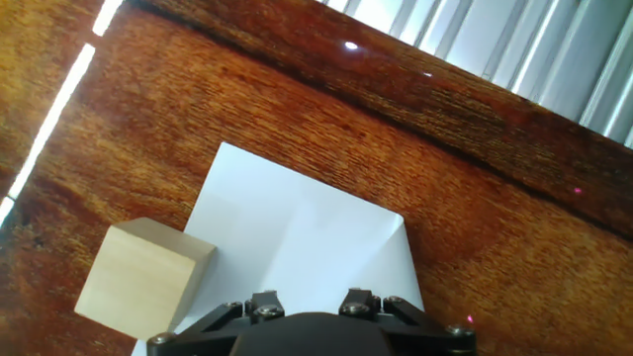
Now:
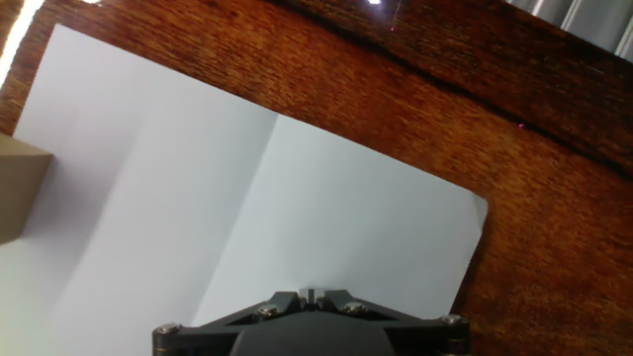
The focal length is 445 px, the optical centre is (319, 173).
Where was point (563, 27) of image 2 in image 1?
[626, 144]
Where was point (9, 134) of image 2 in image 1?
[181, 230]
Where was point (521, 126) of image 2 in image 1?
[597, 226]
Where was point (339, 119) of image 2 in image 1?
[448, 218]
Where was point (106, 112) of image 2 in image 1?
[260, 212]
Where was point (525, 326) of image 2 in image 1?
out of view
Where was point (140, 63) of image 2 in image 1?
[288, 173]
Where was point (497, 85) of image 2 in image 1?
[577, 193]
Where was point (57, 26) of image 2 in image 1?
[223, 143]
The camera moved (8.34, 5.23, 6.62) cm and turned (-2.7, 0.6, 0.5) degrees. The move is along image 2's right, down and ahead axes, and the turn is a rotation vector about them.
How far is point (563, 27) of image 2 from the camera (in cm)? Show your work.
Same point in image 1: (626, 144)
Lens distortion: small
Corrected for the turn = (626, 144) rotated by (2.7, -0.6, -0.5) degrees = (620, 120)
Shift in y = 120 − 27 = 93 px
Pixels from centre = 120 − 173 = -53 px
Depth = (focal length × move down − pixels from centre × move ahead) ÷ shift = (445 × 5.23 − (-53) × 6.62) ÷ 93 = (2327.35 − (-350.86)) ÷ 93 = 2678.21 ÷ 93 = 28.8 cm
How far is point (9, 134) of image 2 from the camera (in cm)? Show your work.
Same point in image 1: (181, 230)
Lens distortion: small
Corrected for the turn = (181, 230) rotated by (2.7, -0.6, -0.5) degrees = (177, 210)
Shift in x = 177 − 9 = 168 px
Pixels from centre = 177 − 319 = -142 px
Depth = (focal length × move right − pixels from centre × move ahead) ÷ shift = (445 × 8.34 − (-142) × 6.62) ÷ 168 = (3711.3 − (-940.04)) ÷ 168 = 4651.34 ÷ 168 = 27.7 cm
